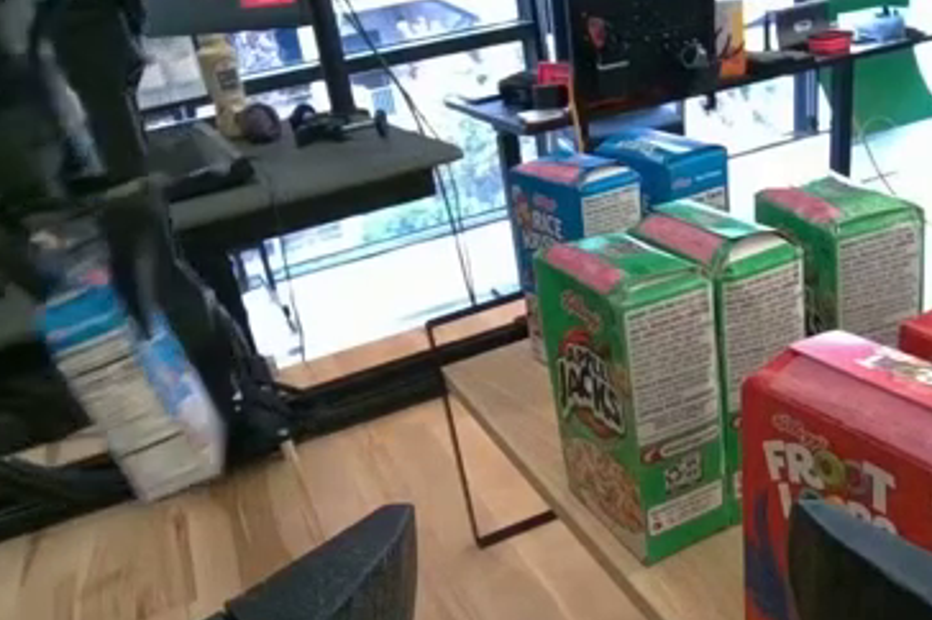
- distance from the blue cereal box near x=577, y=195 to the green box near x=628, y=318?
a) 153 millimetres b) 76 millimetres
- a
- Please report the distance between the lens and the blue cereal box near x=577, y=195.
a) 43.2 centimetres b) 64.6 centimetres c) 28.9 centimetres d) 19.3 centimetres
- a
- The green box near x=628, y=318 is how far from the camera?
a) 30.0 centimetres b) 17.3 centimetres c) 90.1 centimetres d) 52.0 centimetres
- a
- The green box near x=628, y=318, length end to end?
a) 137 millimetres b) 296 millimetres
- a
